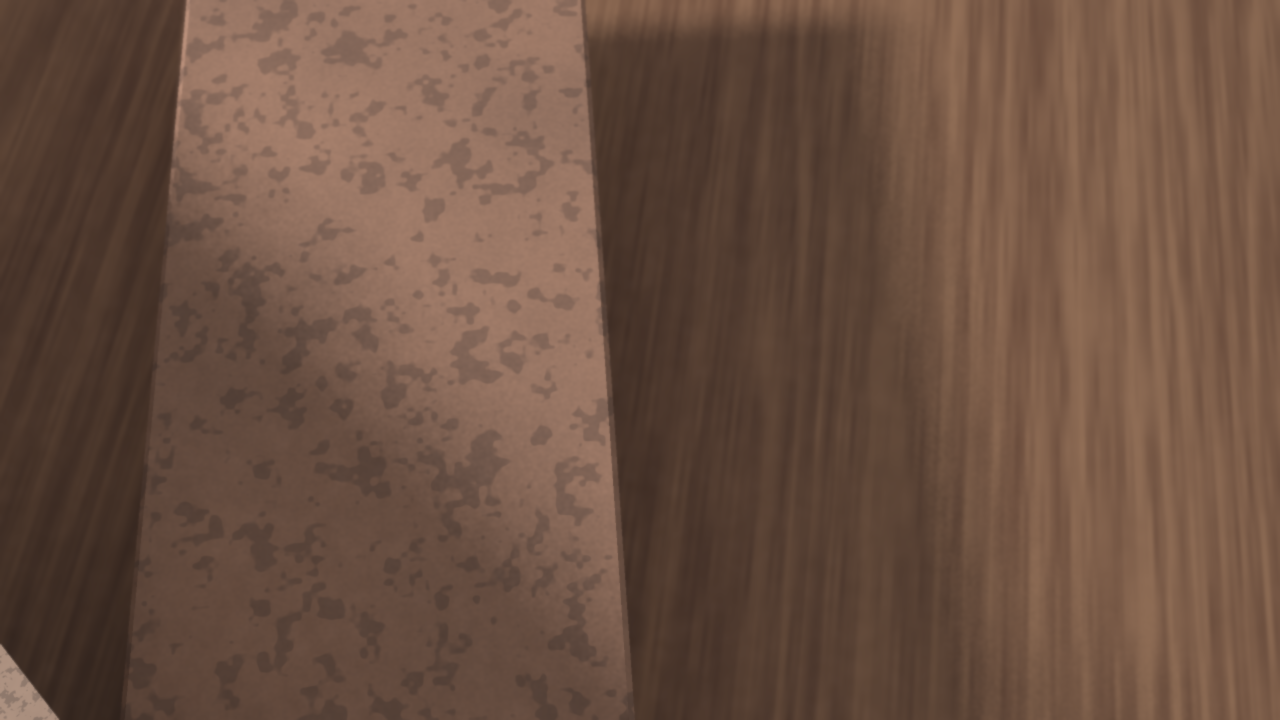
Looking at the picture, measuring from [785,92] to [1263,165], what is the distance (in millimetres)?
87

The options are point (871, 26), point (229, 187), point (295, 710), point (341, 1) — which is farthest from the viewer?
point (871, 26)

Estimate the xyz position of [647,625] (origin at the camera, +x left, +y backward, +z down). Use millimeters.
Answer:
(-1, -267, 41)

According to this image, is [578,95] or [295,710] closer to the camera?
[295,710]

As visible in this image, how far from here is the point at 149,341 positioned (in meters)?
0.293

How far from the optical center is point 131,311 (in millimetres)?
296

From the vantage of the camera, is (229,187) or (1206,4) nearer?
(229,187)

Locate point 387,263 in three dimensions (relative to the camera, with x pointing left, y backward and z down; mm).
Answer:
(38, -265, -15)

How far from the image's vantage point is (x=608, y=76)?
0.325 m

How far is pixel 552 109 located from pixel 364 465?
7.0 cm

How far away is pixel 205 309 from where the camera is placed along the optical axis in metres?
0.260

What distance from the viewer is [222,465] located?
24.6cm

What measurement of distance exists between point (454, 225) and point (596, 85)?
0.066 m

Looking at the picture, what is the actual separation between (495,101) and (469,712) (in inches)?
4.05

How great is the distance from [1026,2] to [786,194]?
6.7 centimetres

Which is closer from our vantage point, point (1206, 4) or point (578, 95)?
point (578, 95)

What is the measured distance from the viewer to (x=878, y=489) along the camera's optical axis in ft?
0.918

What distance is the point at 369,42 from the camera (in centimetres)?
28.8

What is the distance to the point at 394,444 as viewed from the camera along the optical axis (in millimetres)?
249

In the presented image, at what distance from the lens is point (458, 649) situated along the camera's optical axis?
0.232 meters

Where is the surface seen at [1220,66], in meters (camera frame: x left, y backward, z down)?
(-0.109, -0.328, -0.055)

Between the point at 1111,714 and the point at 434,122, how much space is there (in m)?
0.139

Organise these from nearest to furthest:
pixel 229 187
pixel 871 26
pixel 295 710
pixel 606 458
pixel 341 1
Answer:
pixel 295 710, pixel 606 458, pixel 229 187, pixel 341 1, pixel 871 26
